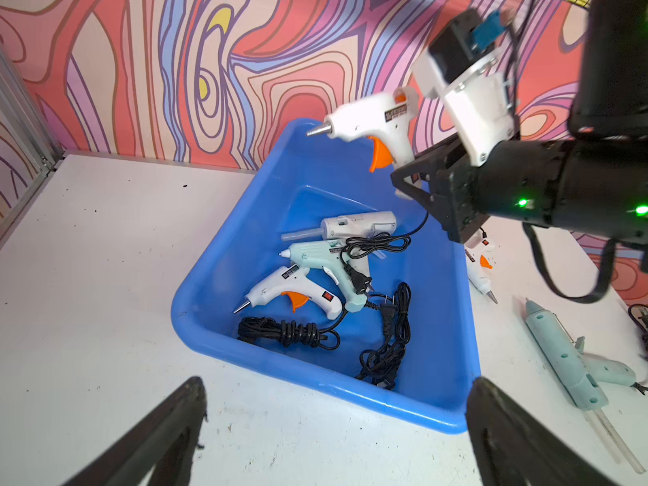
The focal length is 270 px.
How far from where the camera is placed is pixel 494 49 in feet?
0.609

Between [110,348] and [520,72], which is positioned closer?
[110,348]

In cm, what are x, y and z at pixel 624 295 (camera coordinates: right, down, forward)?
(72.4, 11.7, 62.2)

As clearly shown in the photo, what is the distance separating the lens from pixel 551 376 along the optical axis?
428 millimetres

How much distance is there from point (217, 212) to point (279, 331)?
0.238m

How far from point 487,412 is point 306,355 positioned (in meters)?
0.308

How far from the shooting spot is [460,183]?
0.205 meters

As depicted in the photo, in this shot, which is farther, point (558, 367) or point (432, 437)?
point (558, 367)

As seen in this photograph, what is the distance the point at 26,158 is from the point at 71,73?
16.2 cm

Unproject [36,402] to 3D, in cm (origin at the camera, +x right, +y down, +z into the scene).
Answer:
(-29.3, 15.2, 29.2)

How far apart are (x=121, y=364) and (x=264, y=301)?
6.68 inches

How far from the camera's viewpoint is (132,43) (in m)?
0.409

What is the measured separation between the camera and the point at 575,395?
397 mm

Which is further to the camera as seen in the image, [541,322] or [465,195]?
[541,322]

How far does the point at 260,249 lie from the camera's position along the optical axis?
42.0 cm

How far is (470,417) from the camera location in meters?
0.094

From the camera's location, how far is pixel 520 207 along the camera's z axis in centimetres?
19.4

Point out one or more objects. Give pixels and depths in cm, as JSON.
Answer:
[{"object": "teal glue gun", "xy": [563, 358], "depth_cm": 41.2}, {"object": "small white glue gun", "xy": [477, 273], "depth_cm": 50.5}]
